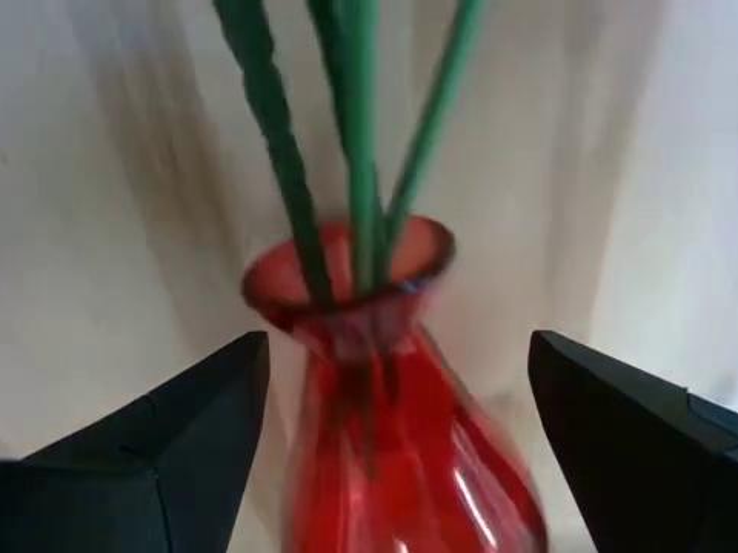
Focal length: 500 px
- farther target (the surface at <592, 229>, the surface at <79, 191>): The surface at <592, 229>
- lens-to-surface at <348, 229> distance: 123 millimeters
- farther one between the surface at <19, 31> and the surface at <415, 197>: The surface at <415, 197>
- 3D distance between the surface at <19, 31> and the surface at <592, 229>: 148 millimeters
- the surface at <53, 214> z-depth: 109 millimeters
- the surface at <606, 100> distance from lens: 128 millimeters
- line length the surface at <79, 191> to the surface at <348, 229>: 61 millimeters
